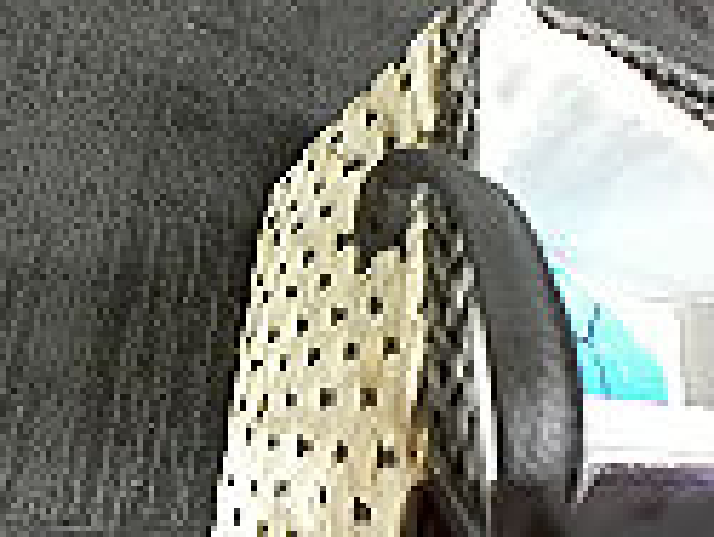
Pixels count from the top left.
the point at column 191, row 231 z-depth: 28.4 cm.
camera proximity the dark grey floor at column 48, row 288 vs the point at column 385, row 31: The dark grey floor at column 48, row 288.
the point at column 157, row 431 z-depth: 25.4 cm.
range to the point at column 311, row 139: 33.2 cm.
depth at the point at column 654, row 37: 57.2 cm.
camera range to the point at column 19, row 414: 23.0 cm.
